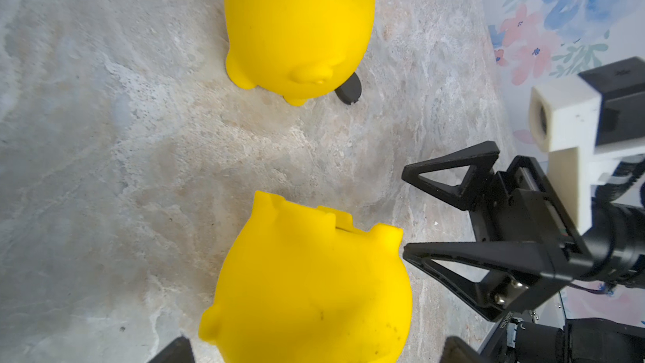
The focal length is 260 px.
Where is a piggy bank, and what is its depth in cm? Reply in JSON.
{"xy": [299, 8], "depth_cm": 14.0}
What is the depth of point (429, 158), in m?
0.352
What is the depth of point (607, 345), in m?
0.318
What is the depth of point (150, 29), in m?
0.171
